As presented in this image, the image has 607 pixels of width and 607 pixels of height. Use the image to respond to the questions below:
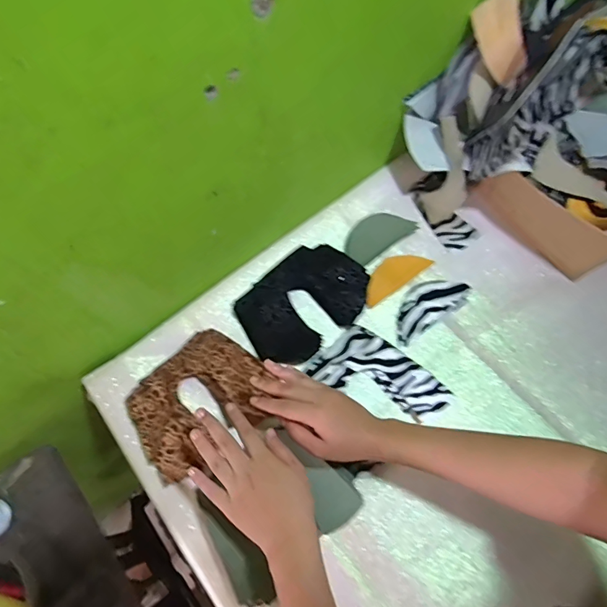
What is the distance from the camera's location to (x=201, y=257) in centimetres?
55.5

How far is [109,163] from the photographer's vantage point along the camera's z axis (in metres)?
0.364

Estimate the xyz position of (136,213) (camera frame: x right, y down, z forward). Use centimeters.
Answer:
(-16.2, -8.7, 42.6)

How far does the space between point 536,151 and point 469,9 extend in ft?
0.607

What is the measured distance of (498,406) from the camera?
1.802ft

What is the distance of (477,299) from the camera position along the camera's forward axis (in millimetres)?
593

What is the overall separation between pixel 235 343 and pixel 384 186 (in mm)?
323

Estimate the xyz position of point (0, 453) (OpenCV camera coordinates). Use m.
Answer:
(-0.429, 0.212, 0.623)

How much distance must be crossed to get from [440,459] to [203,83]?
401 millimetres

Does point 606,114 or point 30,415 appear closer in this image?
point 606,114

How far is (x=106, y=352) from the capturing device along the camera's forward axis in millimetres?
587

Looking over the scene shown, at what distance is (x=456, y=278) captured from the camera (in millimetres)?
604

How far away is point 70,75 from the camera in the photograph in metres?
0.293

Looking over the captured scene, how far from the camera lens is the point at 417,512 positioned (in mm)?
518

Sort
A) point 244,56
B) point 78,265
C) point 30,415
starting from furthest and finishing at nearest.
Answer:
1. point 30,415
2. point 78,265
3. point 244,56

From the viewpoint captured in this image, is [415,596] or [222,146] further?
[415,596]

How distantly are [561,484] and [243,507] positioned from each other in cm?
28.2

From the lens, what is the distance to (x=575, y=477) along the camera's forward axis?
372 millimetres

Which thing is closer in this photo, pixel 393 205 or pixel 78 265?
pixel 78 265

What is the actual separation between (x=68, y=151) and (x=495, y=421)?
1.747 ft

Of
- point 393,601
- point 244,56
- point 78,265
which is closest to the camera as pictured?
point 244,56

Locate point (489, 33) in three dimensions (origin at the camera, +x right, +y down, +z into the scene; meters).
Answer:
(0.215, -0.314, 0.512)

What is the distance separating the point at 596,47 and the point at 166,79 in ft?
1.480
